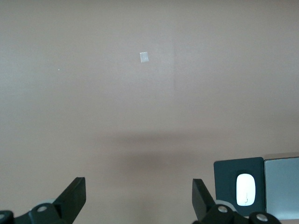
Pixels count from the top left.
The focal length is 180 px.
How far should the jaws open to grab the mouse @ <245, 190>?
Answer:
Approximately 0.059 m
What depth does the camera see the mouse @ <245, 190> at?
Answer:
Approximately 0.586 m
